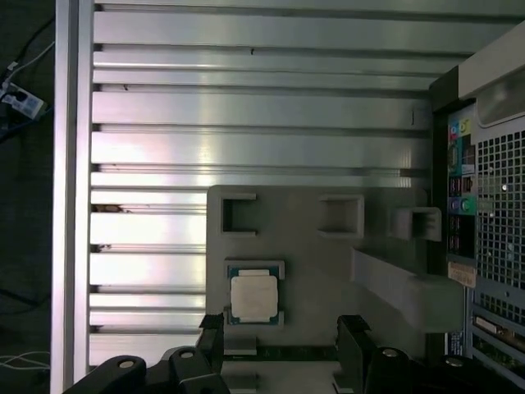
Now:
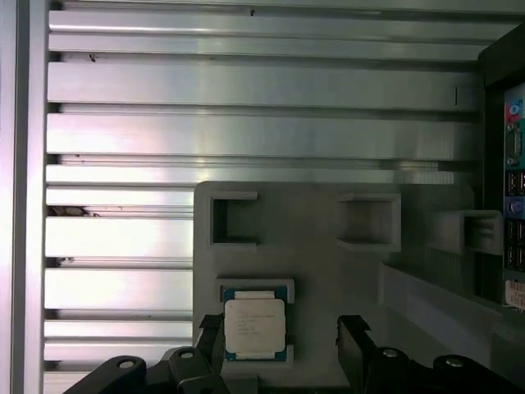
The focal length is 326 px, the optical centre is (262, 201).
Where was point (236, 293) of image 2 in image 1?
[240, 271]
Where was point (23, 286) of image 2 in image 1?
[73, 267]
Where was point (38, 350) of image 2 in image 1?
[85, 318]
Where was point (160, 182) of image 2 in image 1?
[180, 186]
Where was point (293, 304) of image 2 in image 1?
[283, 279]
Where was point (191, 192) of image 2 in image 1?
[205, 193]
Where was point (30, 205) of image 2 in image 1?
[78, 204]
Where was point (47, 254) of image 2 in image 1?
[91, 242]
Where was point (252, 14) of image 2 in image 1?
[252, 53]
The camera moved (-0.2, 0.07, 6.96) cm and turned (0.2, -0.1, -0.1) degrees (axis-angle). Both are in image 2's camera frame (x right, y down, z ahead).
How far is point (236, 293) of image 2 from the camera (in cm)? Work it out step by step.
Same point in image 1: (240, 271)
Lens distortion: small
With the camera's turn undone = (240, 271) rotated by (-0.2, 0.1, 0.1) degrees = (240, 272)
Disparity in y = 272 - 293 = -21 px
Pixels from centre = 272 - 201 = 71 px
Depth = (focal length * move down - pixels from centre * move ahead) / disparity = (326 * 0.07 - 71 * 6.96) / (-21) = (22.82 - 494.16) / (-21) = -471.34 / (-21) = 22.4 cm
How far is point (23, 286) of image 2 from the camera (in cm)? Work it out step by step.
Same point in image 1: (73, 267)
Lens distortion: small
With the camera's turn undone = (73, 267) rotated by (-0.2, 0.1, 0.1) degrees = (74, 268)
Disparity in x = 74 - 23 = 51 px
Pixels from centre = 74 - 262 = -188 px
Depth = (focal length * move right - pixels from centre * move ahead) / disparity = (326 * (-0.2) - (-188) * 6.96) / 51 = (-65.2 - (-1308.48)) / 51 = 1243.28 / 51 = 24.4 cm
